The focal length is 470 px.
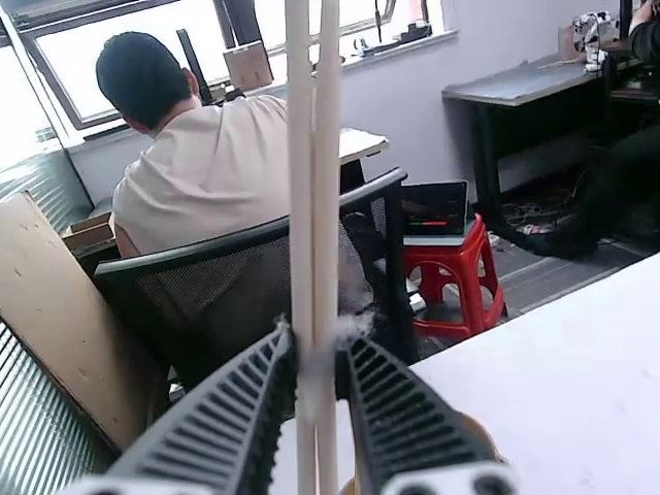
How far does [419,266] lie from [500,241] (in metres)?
0.663

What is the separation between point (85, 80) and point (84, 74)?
0.086 feet

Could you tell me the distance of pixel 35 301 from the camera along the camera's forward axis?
1157 mm

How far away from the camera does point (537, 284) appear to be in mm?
1913

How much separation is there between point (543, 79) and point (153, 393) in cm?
206.4

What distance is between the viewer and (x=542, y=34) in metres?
2.406

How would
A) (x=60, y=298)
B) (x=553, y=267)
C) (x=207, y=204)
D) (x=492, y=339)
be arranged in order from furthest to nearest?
1. (x=553, y=267)
2. (x=60, y=298)
3. (x=207, y=204)
4. (x=492, y=339)

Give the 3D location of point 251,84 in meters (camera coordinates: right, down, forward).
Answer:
(-0.318, -0.738, 2.198)

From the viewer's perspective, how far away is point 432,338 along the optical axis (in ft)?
5.382

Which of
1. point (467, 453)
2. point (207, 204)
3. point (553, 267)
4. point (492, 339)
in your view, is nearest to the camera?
point (467, 453)

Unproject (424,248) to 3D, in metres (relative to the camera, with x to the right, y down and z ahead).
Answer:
(0.359, 0.021, 1.599)

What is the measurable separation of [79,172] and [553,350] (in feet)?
6.863

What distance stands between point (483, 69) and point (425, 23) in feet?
1.237

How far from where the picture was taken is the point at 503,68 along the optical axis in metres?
2.433

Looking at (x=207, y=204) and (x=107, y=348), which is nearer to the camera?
(x=207, y=204)

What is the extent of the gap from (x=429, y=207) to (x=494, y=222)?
872 millimetres

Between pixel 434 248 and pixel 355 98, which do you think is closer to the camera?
pixel 434 248

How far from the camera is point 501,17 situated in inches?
91.62

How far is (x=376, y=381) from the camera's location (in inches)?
4.25

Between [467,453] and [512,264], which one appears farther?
[512,264]

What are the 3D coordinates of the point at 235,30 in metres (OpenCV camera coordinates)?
(-0.381, -0.966, 2.151)

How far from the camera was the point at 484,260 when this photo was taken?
5.752 ft

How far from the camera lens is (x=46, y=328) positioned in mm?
1156
